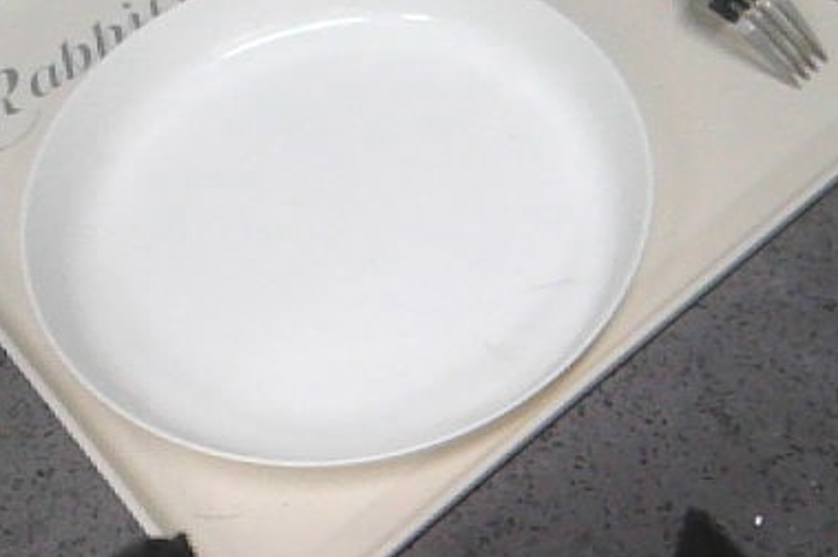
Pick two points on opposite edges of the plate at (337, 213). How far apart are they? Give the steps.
Real span ≈ 18.3 cm
Edges: (25, 212), (648, 212)
Apparent span = 648 - 25 = 623 px
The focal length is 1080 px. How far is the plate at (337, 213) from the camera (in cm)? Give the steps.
Distance = focal length · real span / apparent span = 1080 · 18.3 / 623 = 31.7 cm
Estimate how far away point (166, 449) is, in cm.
30.0
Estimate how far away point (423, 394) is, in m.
0.299
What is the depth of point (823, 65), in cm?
35.2
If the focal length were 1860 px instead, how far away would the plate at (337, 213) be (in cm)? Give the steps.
Distance = focal length · real span / apparent span = 1860 · 18.3 / 623 = 54.6 cm
